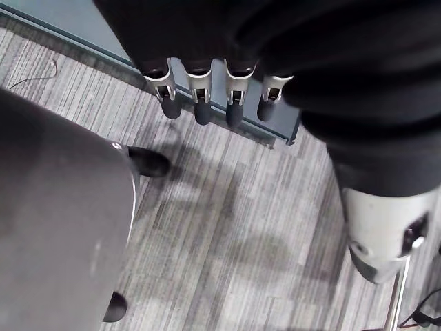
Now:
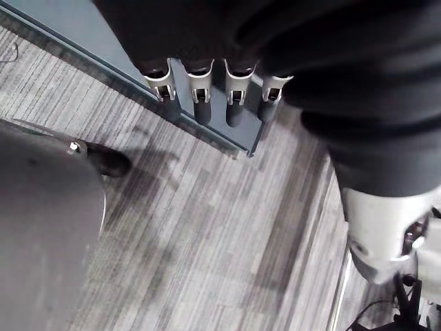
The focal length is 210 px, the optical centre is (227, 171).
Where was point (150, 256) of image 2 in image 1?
[196, 251]
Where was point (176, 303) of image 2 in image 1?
[225, 295]
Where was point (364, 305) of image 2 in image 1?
[425, 294]
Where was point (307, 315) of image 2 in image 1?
[363, 306]
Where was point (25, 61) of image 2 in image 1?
[64, 75]
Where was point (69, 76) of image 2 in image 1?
[104, 84]
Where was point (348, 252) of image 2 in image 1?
hidden
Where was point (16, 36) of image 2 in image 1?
[53, 52]
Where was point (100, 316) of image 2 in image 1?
[157, 308]
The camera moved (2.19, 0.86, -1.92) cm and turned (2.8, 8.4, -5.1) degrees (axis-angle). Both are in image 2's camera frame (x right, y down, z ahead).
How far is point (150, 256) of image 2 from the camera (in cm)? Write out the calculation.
Match in image 1: (196, 251)
Lens distortion: small
With the camera's turn undone = (196, 251) rotated by (-2.8, -8.4, 5.1) degrees = (155, 261)
Shift in x = 155 - 150 = 5 px, too small to triangulate
Estimated depth ≈ 61.4 cm
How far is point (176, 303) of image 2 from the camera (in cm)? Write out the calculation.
Match in image 1: (225, 295)
Lens distortion: small
With the camera's turn undone = (225, 295) rotated by (-2.8, -8.4, 5.1) degrees = (181, 309)
Shift in y = 309 - 303 = 6 px, too small to triangulate
Estimated depth ≈ 64.4 cm
